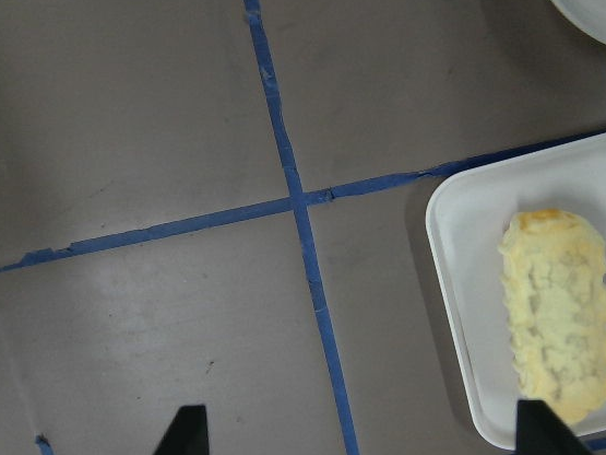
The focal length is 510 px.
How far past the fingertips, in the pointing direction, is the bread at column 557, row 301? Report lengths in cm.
17.8 centimetres
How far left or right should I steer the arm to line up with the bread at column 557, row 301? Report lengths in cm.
14.5 centimetres to the right
